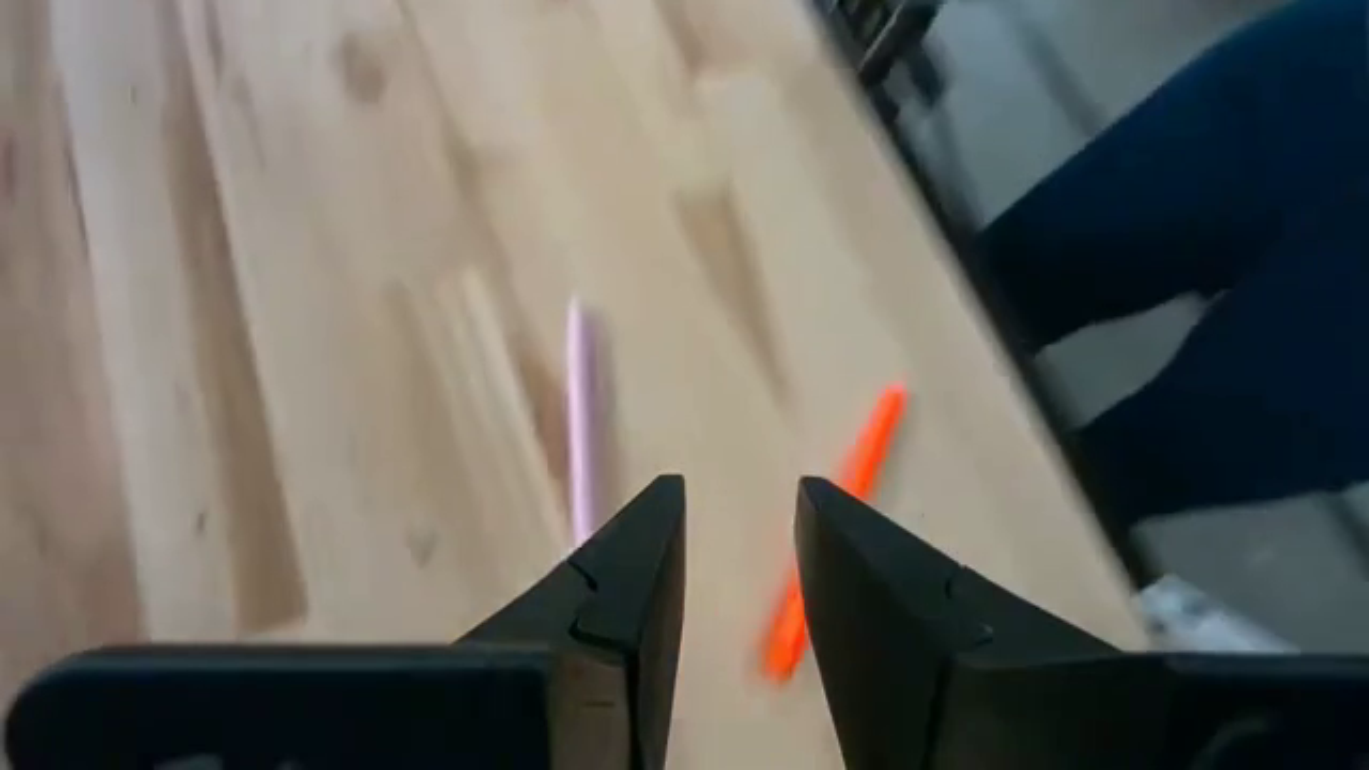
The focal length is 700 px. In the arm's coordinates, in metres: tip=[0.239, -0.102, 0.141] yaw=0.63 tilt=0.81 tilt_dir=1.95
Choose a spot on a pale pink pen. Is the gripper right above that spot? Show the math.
Pale pink pen: at (578, 319)
Spot straight below the gripper: (609, 622)
Gap right in the image ≈ -0.019 m
Gap up in the image ≈ 0.120 m
Image right, in the arm's axes = (cos(yaw), sin(yaw)) = (cos(0.63), sin(0.63)) = (0.808, 0.589)
Image up, in the arm's axes = (-sin(yaw), cos(yaw)) = (-0.589, 0.808)
Move = gap right × image right + gap up × image up = -0.019 × (0.808, 0.589) + 0.120 × (-0.589, 0.808) = (-0.086, 0.086) m
New position = tip + move = (0.239, -0.102) + (-0.086, 0.086) = (0.153, -0.016) m
Length of the move = √((-0.086)² + 0.086²) = 0.122 m
Lined up (within 0.02 m)? 0.122 ≥ 0.02, so no
